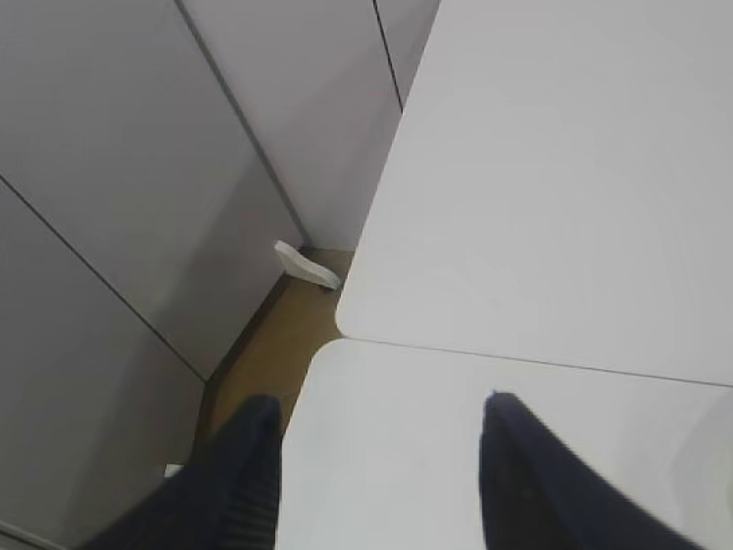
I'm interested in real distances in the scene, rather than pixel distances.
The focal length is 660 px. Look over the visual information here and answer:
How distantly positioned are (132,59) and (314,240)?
67.9 centimetres

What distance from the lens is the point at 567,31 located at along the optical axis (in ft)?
2.597

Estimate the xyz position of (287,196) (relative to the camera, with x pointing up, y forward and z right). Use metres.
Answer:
(0.183, 1.535, -0.183)

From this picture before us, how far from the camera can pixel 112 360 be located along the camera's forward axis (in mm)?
1179

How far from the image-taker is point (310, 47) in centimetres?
113.8

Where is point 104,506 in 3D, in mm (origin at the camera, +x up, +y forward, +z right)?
(-414, 1196, -470)

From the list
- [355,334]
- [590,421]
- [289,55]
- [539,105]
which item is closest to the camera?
[590,421]

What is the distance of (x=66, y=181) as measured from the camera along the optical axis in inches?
40.65

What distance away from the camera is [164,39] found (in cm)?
112.9

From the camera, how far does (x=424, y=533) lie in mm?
497

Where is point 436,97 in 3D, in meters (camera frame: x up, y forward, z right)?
(0.211, 0.783, 0.084)

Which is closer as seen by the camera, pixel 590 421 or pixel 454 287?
pixel 590 421

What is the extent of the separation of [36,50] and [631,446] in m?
0.914

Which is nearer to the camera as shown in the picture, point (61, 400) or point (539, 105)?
point (539, 105)

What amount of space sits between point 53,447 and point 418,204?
0.771 metres

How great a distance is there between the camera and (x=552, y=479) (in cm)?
8.7

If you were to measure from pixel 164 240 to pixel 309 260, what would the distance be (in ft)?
1.251

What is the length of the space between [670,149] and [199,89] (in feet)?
2.839

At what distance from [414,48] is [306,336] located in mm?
692

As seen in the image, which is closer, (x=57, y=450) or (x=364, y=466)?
(x=364, y=466)

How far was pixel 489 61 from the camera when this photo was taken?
799 millimetres

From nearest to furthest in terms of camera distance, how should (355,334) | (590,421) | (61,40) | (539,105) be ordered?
(590,421) → (355,334) → (539,105) → (61,40)

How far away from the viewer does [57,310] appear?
41.78 inches
